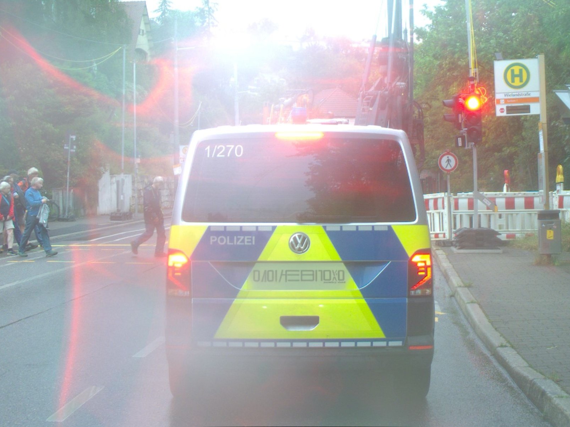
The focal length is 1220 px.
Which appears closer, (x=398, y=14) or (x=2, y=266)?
(x=2, y=266)

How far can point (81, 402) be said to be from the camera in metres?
8.62

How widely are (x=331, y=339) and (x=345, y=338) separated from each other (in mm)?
95

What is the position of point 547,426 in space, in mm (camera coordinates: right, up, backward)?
(1724, -1392, -7994)

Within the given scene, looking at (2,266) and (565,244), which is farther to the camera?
(2,266)

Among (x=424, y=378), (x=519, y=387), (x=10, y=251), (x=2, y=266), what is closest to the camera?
(x=424, y=378)

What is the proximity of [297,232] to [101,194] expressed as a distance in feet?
128

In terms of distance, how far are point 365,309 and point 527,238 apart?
17.4m

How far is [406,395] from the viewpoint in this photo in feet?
25.7

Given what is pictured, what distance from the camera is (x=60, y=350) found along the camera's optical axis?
37.3ft

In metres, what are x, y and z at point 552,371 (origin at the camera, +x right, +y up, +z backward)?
(2.11, -1.24, -9.62)

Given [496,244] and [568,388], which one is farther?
[496,244]

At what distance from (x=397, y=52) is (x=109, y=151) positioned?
711 inches

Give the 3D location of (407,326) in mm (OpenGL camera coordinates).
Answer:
(787, -727, -7874)

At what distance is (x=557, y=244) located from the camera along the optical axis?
19602 millimetres

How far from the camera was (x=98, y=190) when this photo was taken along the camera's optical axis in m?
45.8

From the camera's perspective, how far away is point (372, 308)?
7.89 m

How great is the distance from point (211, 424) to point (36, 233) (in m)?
16.5

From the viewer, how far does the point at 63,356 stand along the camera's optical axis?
11.0 metres

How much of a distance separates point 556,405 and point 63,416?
3.30 m

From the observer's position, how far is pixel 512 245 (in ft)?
75.5

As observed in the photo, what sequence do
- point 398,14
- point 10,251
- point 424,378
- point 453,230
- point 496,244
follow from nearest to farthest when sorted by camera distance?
1. point 424,378
2. point 496,244
3. point 10,251
4. point 453,230
5. point 398,14

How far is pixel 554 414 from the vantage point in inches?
314
